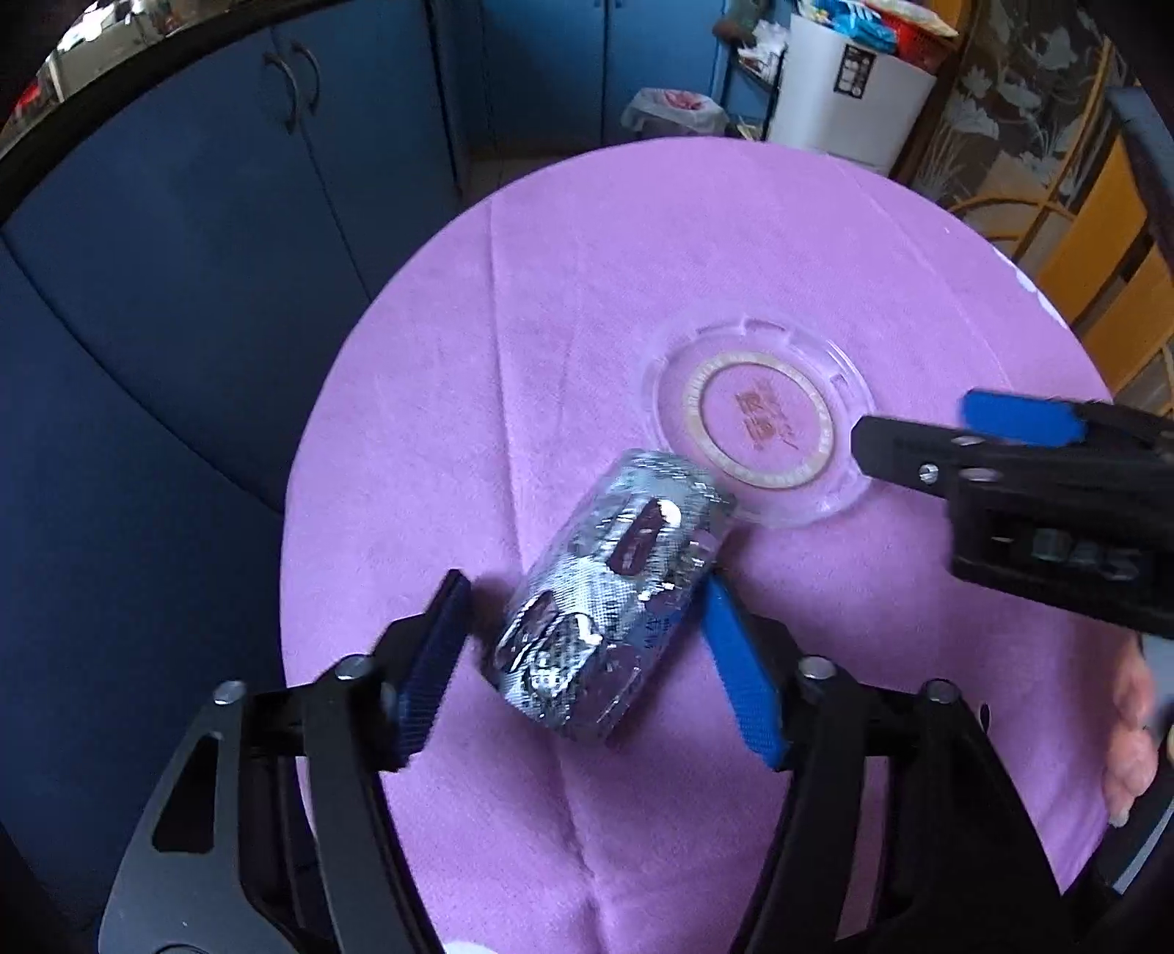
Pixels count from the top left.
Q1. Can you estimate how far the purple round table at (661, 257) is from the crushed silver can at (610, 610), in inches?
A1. The crushed silver can at (610, 610) and the purple round table at (661, 257) are 6.1 inches apart.

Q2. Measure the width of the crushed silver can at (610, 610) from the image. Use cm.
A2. The breadth of the crushed silver can at (610, 610) is about 3.8 centimetres.

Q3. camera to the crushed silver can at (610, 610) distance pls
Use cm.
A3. The crushed silver can at (610, 610) lies at roughly 9.9 centimetres from the camera.

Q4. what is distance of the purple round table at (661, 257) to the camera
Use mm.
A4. The purple round table at (661, 257) has a depth from the camera of 184 millimetres.

